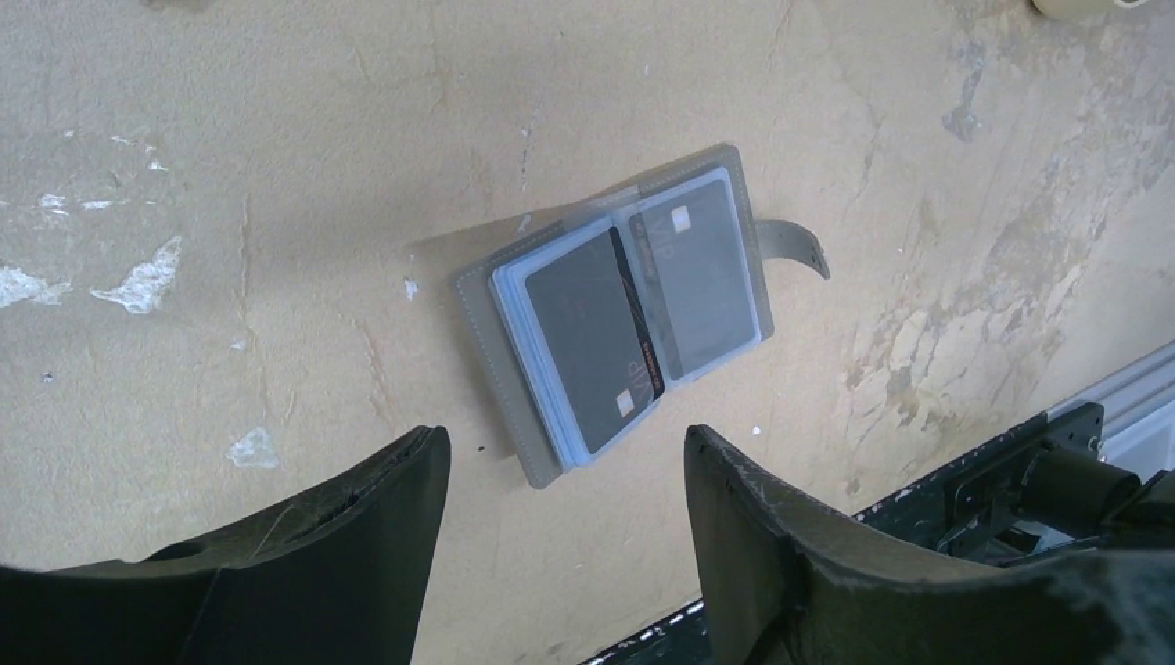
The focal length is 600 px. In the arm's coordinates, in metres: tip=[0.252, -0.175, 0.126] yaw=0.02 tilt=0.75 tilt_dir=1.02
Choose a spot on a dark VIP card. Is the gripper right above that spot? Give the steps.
Dark VIP card: pixel (581, 291)
Going straight down, the gripper lands at: (452, 342)
Error right in the image ≈ 0.047 m
Error up in the image ≈ 0.021 m
Image right, in the arm's axes = (cos(yaw), sin(yaw)) = (cos(0.02), sin(0.02)) = (1.000, 0.020)
Image up, in the arm's axes = (-sin(yaw), cos(yaw)) = (-0.020, 1.000)
Move = error right × image right + error up × image up = 0.047 × (1.000, 0.020) + 0.021 × (-0.020, 1.000) = (0.047, 0.022) m
Goal = tip + move = (0.252, -0.175) + (0.047, 0.022) = (0.299, -0.153) m
Distance to move = √(0.047² + 0.022²) = 0.052 m
Lined up (within 0.02 m)? 0.052 ≥ 0.02, so no
